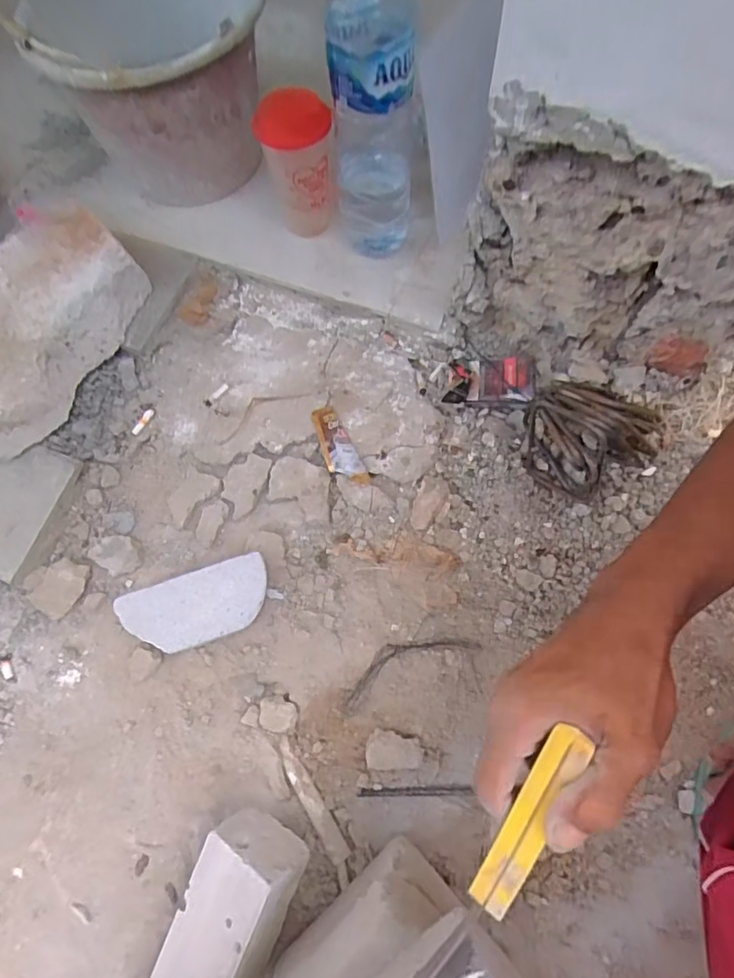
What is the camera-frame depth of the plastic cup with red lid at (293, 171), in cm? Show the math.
Edges: (296, 86), (298, 235)
True size across the line of sight ≈ 17.5 cm
Size in pixels = √((298 - 296)² + (235 - 86)²) = 149 px
Focal length ≈ 550 px
Depth = focal length × true size / size in pixels = 550 × 17.5 / 149 = 64.6 cm
